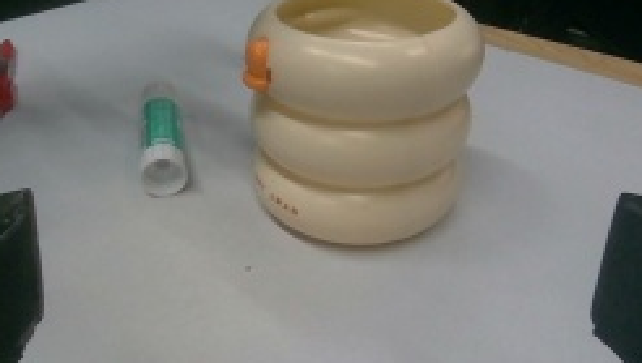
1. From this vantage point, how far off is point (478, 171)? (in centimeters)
Looks like 32.8 centimeters.
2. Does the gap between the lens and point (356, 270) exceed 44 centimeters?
No.
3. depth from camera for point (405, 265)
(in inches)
The camera is 10.3 inches from point (405, 265).
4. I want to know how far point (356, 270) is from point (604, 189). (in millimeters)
Around 149 millimeters.
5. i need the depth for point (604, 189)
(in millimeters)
Around 316 millimeters.
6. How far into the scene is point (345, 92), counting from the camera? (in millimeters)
It's about 222 millimeters away.
